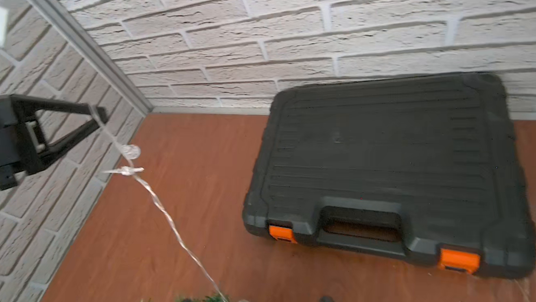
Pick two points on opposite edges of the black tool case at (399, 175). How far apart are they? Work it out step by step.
Real span ~ 27.2 cm
Opposite edges: (385, 256), (417, 75)
Span in pixels = sqrt((417 - 385)**2 + (256 - 75)**2) = 184 px
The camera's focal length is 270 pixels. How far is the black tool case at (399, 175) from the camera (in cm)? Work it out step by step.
Distance from the camera = focal length * real span / span in pixels = 270 * 27.2 / 184 = 39.9 cm
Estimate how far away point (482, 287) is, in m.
0.345
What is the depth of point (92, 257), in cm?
61.2
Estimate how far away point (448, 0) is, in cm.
34.6
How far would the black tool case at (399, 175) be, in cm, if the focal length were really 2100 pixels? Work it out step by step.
Distance from the camera = focal length * real span / span in pixels = 2100 * 27.2 / 184 = 310.4 cm
